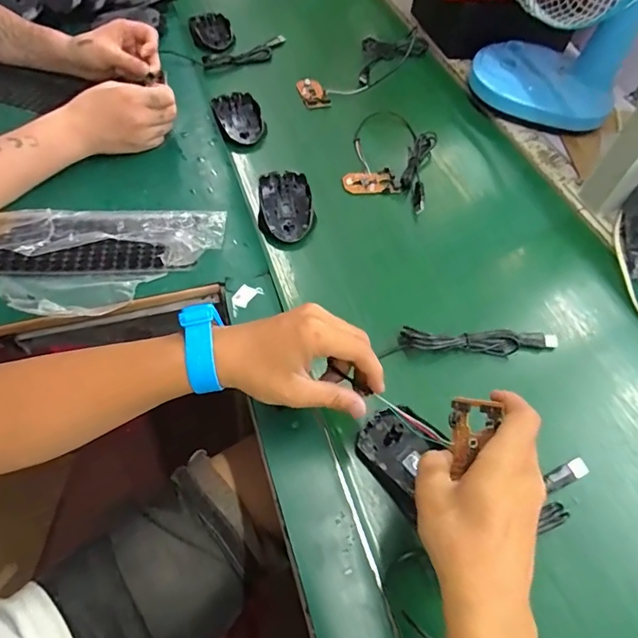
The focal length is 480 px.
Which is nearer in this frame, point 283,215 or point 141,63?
point 283,215

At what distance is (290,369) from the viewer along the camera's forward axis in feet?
1.114

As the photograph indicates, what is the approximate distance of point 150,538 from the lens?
45.4 centimetres

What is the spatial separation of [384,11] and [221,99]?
818 mm

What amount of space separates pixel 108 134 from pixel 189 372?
0.355 meters

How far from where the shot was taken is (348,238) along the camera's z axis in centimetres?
68.4

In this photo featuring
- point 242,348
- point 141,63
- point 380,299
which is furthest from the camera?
point 380,299

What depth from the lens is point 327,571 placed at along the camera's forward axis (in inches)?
13.39

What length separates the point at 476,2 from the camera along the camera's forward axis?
75.2cm

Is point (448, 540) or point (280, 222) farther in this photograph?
point (280, 222)

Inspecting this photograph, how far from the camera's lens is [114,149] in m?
0.571

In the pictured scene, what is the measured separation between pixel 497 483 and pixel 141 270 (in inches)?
14.89

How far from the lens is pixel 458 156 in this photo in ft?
3.020

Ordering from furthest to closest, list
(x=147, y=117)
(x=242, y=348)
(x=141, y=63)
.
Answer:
(x=141, y=63) → (x=147, y=117) → (x=242, y=348)

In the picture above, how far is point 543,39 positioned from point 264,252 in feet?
2.221

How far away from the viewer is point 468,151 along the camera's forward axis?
911 mm

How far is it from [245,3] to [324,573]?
1.115 meters

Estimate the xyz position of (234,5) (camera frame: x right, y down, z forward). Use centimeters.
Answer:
(-18.1, -67.1, 102.0)

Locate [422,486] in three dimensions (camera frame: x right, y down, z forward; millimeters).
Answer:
(65, 105, 300)

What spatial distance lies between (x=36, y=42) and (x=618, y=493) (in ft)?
2.867

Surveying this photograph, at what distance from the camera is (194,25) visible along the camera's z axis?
813 mm

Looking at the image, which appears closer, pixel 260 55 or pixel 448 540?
pixel 448 540

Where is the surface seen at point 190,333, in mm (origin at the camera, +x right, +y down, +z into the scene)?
(-95, 10, 352)
